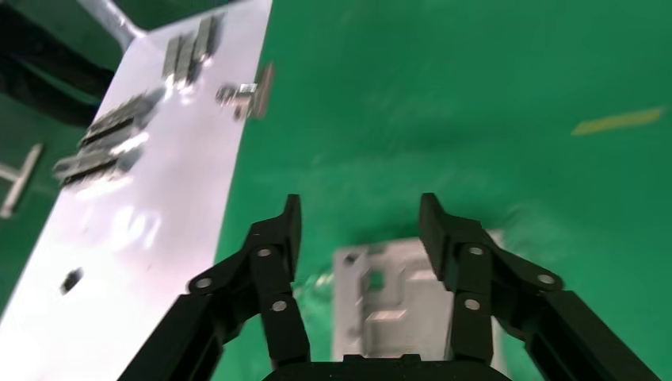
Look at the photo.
- I need the actual distance from the spot at (177, 215) to the spot at (165, 130), not the on-screen one. No need to be exact. Tell me briefly.
- Somewhere around 7 inches.
- nearer the camera? the spot at (199, 145) or the spot at (116, 312)
Tell me briefly.
- the spot at (116, 312)
- Tell me by how much the spot at (176, 31) is farther from the camera than the spot at (284, 341). No need to be exact. Answer in a sentence.
- The spot at (176, 31) is 26 inches farther back.
